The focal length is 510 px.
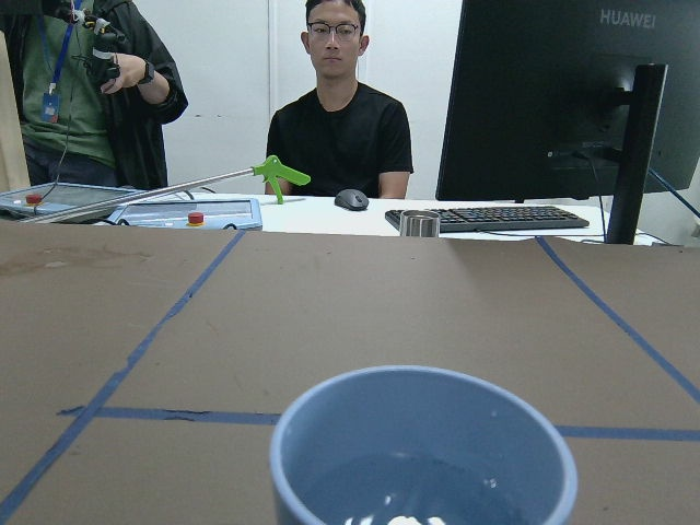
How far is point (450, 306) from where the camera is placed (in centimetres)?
48.0

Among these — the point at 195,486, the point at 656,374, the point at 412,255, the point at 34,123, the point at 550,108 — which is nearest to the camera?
the point at 195,486

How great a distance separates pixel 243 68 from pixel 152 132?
0.913m

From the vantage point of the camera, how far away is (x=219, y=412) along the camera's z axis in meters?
0.316

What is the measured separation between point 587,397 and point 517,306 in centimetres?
14.8

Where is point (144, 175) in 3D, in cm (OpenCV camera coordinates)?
(-69.7, -28.8, 170.8)

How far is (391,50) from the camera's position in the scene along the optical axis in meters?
2.442

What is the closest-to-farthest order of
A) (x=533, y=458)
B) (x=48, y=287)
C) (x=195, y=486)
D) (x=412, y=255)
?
(x=533, y=458), (x=195, y=486), (x=48, y=287), (x=412, y=255)

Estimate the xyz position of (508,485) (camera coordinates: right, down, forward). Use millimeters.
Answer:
(49, 70, 159)

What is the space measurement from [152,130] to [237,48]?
935 mm

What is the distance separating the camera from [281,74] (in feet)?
8.132

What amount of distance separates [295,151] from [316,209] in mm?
403

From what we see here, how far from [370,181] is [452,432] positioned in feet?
4.637

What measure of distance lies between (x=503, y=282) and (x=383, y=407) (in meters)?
0.405

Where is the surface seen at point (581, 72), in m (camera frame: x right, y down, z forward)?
(0.331, -0.271, 0.727)

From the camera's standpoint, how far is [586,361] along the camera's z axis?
390mm

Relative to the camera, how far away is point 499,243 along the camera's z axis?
26.71 inches

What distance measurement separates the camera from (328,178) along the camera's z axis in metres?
1.552

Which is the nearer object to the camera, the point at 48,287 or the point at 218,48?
the point at 48,287

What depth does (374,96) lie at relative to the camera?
1.555 meters

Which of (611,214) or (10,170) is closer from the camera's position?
(611,214)

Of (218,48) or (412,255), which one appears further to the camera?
(218,48)

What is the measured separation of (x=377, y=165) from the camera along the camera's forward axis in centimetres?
154.1
